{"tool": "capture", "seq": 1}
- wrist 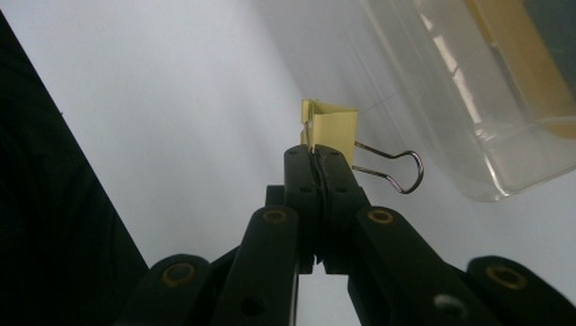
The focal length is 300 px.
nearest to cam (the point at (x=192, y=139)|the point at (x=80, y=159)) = the point at (x=192, y=139)
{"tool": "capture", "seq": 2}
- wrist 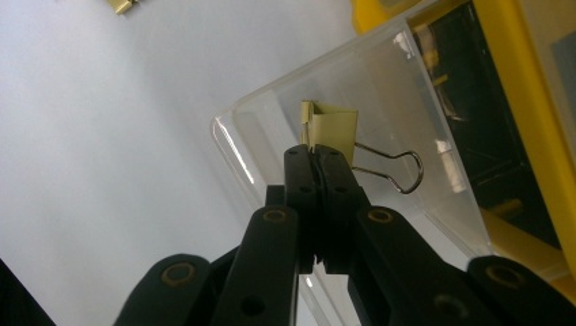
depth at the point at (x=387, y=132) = 211 millimetres
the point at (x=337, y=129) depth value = 126 millimetres
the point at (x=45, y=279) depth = 236 millimetres
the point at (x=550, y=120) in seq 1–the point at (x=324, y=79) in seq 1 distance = 154 millimetres
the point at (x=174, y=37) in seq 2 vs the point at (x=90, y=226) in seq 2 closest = the point at (x=174, y=37) in seq 2
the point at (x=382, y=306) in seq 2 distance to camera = 63 millimetres
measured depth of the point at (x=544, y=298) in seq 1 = 51 millimetres
